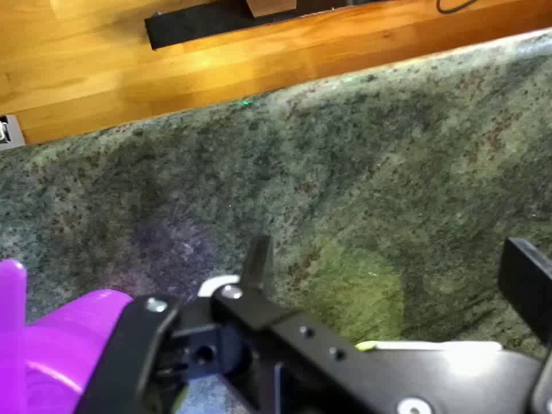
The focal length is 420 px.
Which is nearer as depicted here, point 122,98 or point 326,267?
point 326,267

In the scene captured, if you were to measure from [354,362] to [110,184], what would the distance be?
262mm

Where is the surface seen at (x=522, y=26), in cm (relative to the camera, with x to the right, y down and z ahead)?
(70.3, -51.7, 116.1)

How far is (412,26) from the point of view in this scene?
1.169 meters

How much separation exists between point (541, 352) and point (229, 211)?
0.859 ft

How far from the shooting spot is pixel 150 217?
30.7 cm

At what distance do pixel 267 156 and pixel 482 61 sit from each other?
6.24 inches

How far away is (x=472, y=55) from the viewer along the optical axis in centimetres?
27.7

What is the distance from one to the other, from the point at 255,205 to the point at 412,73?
0.141 meters

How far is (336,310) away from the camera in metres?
0.315

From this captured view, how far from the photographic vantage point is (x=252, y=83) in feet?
3.863

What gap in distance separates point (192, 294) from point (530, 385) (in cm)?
26.6

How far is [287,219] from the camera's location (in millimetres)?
303

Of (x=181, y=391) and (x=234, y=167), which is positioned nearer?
(x=181, y=391)

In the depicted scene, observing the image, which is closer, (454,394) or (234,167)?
(454,394)

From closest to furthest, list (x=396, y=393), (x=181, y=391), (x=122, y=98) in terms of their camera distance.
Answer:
(x=396, y=393) < (x=181, y=391) < (x=122, y=98)

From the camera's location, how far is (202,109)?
300 millimetres

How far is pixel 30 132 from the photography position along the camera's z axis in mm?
1221

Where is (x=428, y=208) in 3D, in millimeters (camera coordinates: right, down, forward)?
(110, 1, 296)

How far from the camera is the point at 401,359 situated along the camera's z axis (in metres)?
0.088

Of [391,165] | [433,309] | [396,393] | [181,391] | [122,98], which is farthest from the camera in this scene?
[122,98]

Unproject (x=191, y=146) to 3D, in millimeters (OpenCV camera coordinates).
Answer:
(-58, -41, 295)

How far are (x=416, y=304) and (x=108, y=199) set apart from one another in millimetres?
236
